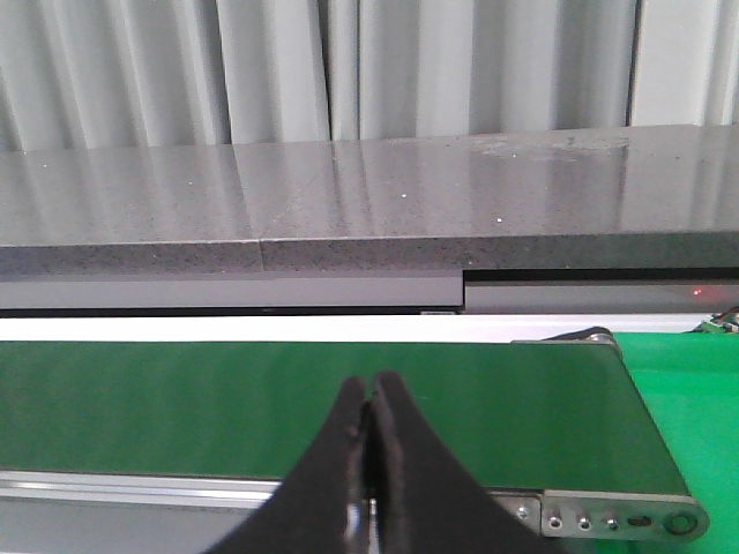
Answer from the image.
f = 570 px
If I'm looking through this camera, how far away is the surface at [310, 256]? Round it.
62 cm
how much behind the surface at [178, 532] is the surface at [228, 319]
Round it.
27 cm
Along the viewing direction, how far away is the surface at [59, 275]? Round it.
67 cm
How far back from the lens is the surface at [114, 514]? Round it.
41 cm
Tell me the distance from the viewpoint to the surface at [92, 478]. Round it.
34 cm
